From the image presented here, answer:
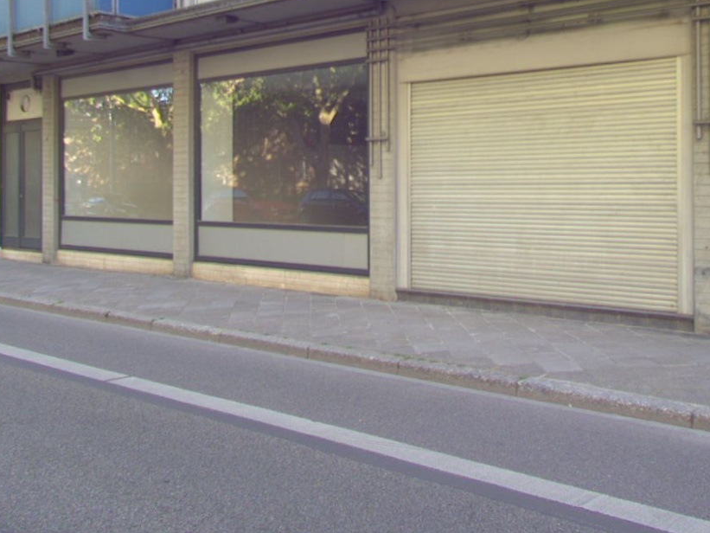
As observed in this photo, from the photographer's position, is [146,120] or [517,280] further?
[146,120]

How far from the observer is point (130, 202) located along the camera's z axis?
1689 cm

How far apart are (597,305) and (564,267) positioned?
19.7 inches

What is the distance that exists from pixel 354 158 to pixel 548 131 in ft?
42.5

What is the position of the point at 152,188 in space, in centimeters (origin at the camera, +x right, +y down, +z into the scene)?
(-406, -153, 1724)

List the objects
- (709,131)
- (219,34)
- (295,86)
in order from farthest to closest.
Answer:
(295,86), (219,34), (709,131)

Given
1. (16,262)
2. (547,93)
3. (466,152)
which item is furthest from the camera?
(16,262)

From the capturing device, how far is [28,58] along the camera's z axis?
13.9 meters

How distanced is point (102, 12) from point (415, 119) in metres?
5.00

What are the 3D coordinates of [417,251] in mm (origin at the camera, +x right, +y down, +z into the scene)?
(743, -181, 10336)

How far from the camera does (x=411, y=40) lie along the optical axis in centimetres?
1013

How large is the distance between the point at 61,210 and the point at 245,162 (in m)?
4.61

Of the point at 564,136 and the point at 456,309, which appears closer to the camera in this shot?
the point at 564,136

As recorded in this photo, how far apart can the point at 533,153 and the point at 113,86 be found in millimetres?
8134

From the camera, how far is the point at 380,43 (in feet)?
33.8

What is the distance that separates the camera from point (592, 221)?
8816mm

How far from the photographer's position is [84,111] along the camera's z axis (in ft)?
52.4

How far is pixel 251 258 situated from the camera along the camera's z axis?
40.5ft

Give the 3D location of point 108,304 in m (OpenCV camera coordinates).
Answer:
(-3.16, 0.46, 11.17)

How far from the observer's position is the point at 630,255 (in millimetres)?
8569

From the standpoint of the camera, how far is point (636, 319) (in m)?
8.55

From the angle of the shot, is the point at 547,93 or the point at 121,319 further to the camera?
the point at 121,319

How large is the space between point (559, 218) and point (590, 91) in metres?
1.33
